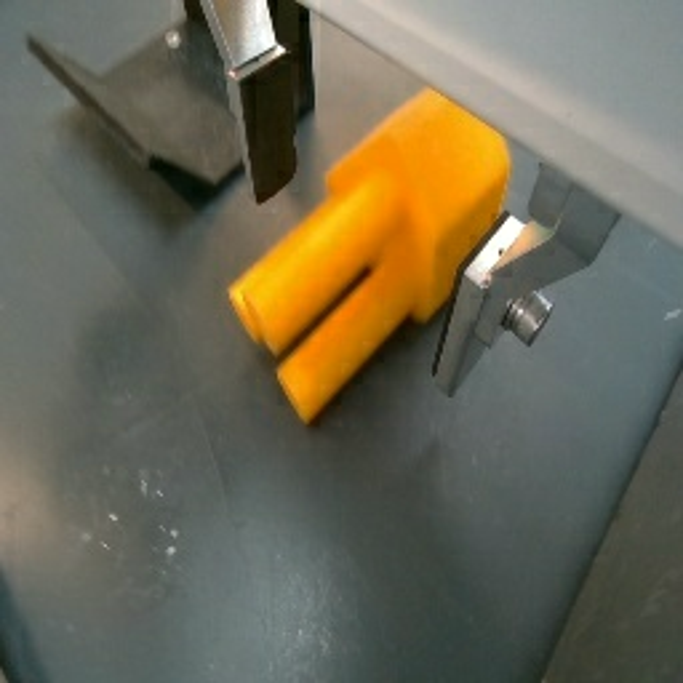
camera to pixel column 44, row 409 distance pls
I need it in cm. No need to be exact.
Approximately 17 centimeters.

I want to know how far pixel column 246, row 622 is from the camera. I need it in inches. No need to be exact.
Looks like 5 inches.

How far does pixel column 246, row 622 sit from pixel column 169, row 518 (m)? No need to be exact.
Straight line: 0.04 meters.

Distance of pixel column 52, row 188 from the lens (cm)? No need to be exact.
Maybe 23 centimeters.

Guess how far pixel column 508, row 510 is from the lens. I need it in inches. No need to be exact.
Somewhere near 6 inches.

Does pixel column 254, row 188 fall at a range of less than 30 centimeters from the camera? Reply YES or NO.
YES

